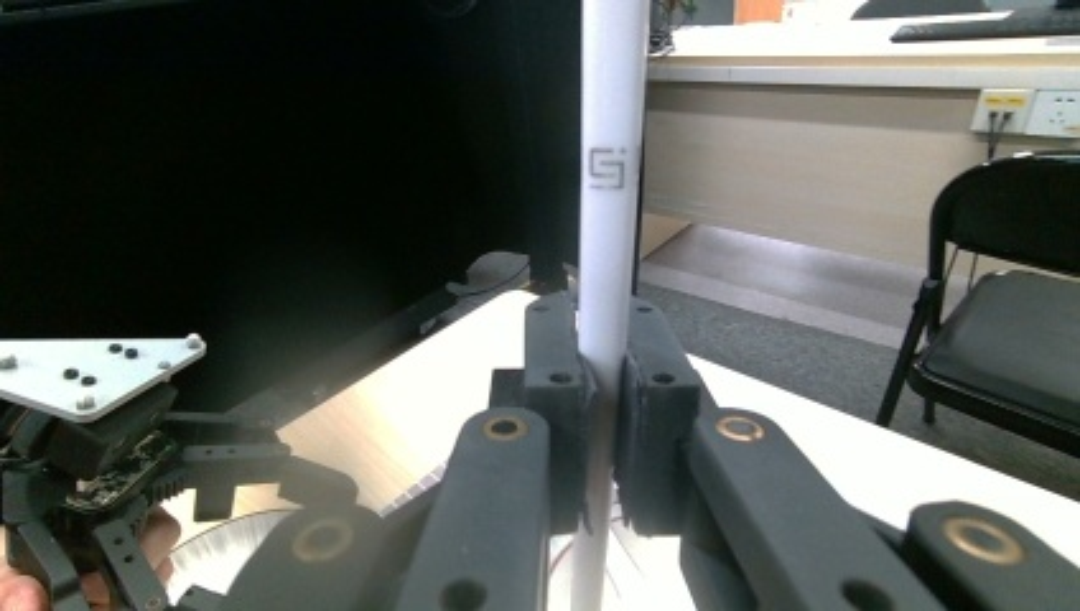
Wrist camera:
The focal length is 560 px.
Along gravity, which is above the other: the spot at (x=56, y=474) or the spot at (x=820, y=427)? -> spot at (x=56, y=474)
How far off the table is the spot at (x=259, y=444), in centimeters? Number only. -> 17.0
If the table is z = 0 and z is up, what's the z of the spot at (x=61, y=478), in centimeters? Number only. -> 21.4
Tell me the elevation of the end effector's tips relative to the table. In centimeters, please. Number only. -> 29.7
